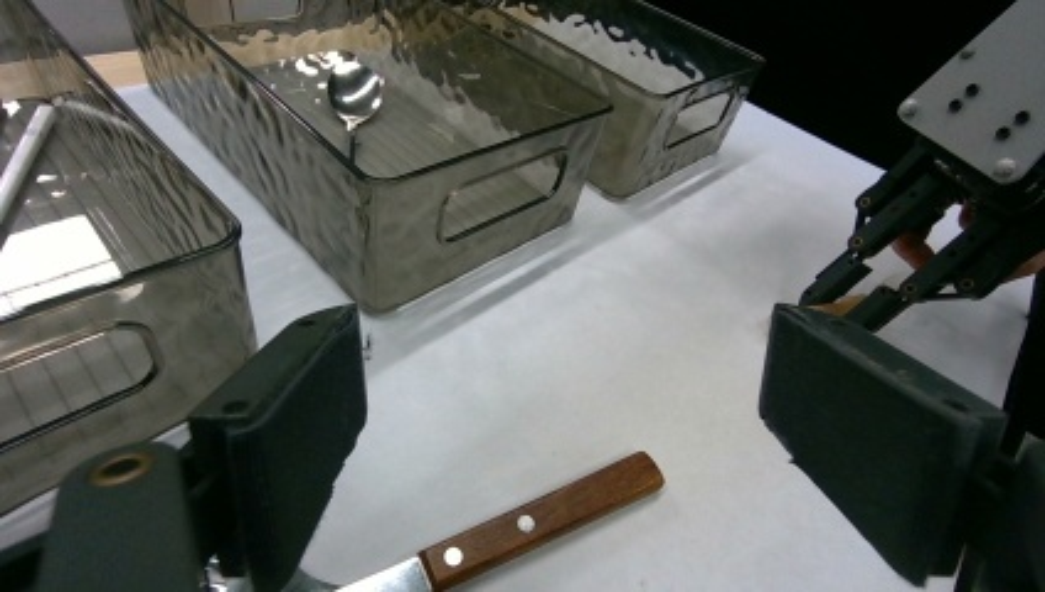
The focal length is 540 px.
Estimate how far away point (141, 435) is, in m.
0.181
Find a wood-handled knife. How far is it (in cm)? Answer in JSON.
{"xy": [508, 536], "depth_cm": 18.0}
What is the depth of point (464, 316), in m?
0.260
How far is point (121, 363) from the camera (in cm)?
20.3
